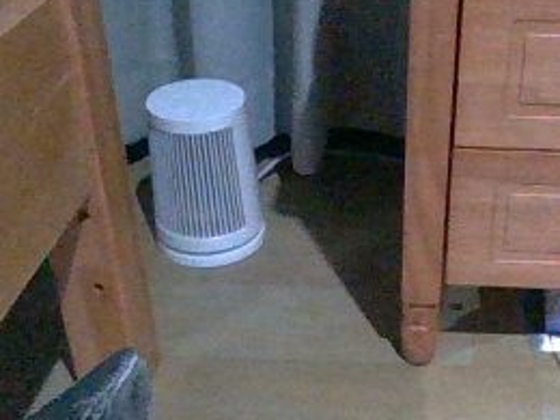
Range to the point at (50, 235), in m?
0.624m
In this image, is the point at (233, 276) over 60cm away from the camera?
Yes
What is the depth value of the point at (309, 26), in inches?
42.3in
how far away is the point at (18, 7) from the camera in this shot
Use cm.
58.6cm
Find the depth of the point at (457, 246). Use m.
0.772m
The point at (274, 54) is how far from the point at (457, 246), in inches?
18.5in
